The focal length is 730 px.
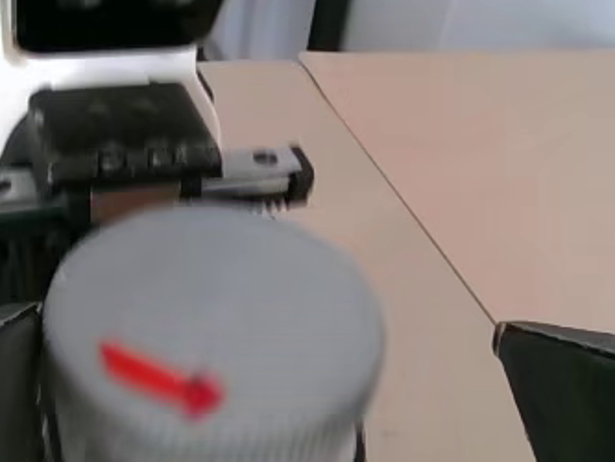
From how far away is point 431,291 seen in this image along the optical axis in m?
0.441

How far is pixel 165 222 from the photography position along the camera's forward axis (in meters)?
0.112

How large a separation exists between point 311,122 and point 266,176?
0.431 metres

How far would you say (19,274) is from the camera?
137 mm

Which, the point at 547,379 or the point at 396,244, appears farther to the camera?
the point at 396,244

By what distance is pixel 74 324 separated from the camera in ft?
0.303

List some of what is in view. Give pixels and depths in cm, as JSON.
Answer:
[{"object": "lid", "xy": [217, 331], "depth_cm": 9.4}]

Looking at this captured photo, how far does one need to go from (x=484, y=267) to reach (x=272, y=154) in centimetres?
33.1

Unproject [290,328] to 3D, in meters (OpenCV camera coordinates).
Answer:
(-0.002, 0.013, 0.097)

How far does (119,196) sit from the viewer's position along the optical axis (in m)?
0.139

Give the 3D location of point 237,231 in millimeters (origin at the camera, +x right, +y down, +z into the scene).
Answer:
(-11, 0, 113)

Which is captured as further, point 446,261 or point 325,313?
point 446,261

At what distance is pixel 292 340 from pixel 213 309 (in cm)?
1.2

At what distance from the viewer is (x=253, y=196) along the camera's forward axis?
0.512ft

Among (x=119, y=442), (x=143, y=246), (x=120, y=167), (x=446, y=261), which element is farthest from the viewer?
(x=446, y=261)

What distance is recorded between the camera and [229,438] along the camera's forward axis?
81 millimetres

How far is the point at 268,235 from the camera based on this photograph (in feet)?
0.372

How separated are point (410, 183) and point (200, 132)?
0.398 meters
